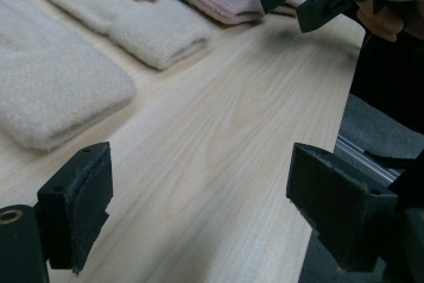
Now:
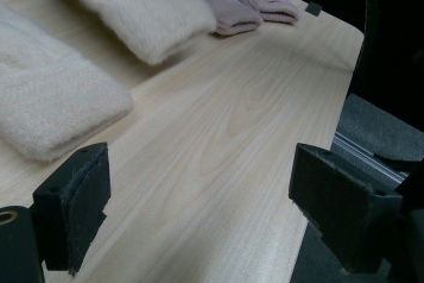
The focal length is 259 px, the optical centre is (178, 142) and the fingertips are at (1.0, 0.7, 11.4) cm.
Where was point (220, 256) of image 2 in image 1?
[228, 252]
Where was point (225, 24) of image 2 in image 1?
[229, 12]
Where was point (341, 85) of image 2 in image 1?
[345, 78]
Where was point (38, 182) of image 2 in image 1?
[36, 173]
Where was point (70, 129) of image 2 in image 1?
[71, 115]
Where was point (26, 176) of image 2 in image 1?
[22, 166]
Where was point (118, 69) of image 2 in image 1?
[119, 54]
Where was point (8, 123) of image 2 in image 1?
[3, 107]
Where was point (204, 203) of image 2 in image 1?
[211, 197]
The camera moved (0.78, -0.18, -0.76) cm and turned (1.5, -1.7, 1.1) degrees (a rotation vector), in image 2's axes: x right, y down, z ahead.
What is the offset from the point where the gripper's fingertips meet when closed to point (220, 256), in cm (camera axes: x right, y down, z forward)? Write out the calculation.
In image 1: (228, 252)
Lens distortion: small
With the camera's turn undone = (228, 252) rotated by (-1.5, 1.7, -1.1) degrees = (239, 260)
Disparity in x = 239 − 220 = 19 px
Pixels from centre = 239 − 178 = 61 px
Depth = (focal length × move right − pixels from centre × move ahead) ÷ disparity = (259 × 0.78 − 61 × (-0.76)) ÷ 19 = (202.02 − (-46.36)) ÷ 19 = 248.38 ÷ 19 = 13.1 cm
Right of the camera = (x − centre x) × depth ÷ focal length = (220 − 178) × 13.1 ÷ 259 = 2.1 cm
Down from the camera = (y − centre y) × depth ÷ focal length = (256 − 142) × 13.1 ÷ 259 = 5.8 cm
From the fingertips = (right, down, depth) − fingertips = (2.1, 5.8, 13.1) − (1.0, 0.7, 11.4) = (1.1, 5.1, 1.7) cm
Is that point where the fingertips would close? no
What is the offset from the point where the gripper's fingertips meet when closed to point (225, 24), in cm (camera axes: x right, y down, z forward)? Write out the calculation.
In image 1: (229, 12)
Lens distortion: small
With the camera's turn undone = (229, 12) rotated by (-1.5, 1.7, -1.1) degrees = (234, 19)
Disparity in x = 234 − 225 = 9 px, too small to triangulate
Estimated depth ≈ 24.9 cm
Right of the camera ≈ 4.5 cm
Down from the camera ≈ -11.5 cm
From the fingertips = (right, down, depth) − fingertips = (4.5, -11.5, 24.9) − (1.0, 0.7, 11.4) = (3.5, -12.2, 13.5) cm
Is that point where the fingertips would close? no
